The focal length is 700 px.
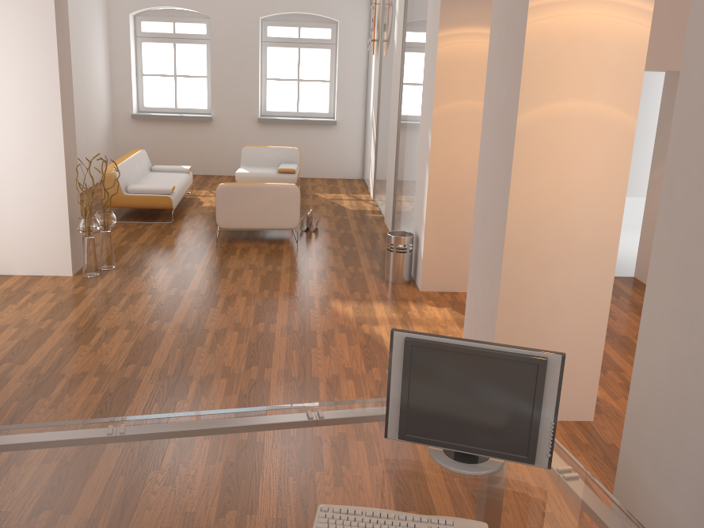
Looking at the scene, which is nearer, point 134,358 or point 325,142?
point 134,358

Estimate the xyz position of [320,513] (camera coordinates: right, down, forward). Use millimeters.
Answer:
(-87, 679, 1921)

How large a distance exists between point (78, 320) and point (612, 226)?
12.6ft

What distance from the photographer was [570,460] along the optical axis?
2.30m

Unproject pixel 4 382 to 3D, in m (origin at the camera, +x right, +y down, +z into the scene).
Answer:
(-2.13, 0.73, 4.26)

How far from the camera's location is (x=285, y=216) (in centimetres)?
768

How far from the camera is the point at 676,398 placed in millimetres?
2073

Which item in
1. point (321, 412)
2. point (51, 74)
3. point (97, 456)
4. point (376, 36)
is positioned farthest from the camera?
point (376, 36)

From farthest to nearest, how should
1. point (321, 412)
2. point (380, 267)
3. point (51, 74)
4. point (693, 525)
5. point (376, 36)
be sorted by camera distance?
point (376, 36)
point (380, 267)
point (51, 74)
point (321, 412)
point (693, 525)

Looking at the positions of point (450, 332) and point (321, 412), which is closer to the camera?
point (321, 412)

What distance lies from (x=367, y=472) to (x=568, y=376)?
2.22 m

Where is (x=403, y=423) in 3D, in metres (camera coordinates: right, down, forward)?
(0.16, 0.50, 2.24)

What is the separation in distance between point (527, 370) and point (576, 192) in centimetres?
192

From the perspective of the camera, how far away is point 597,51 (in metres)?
3.55

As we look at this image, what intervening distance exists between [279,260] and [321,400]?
307 centimetres

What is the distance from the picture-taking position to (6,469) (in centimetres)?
209

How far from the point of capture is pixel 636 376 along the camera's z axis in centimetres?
232

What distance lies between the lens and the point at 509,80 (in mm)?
3755

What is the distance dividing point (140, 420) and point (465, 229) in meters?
4.25

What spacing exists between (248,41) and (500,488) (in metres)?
10.6

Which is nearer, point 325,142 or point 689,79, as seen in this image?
point 689,79

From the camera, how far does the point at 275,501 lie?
79.2 inches

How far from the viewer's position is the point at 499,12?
3972 mm
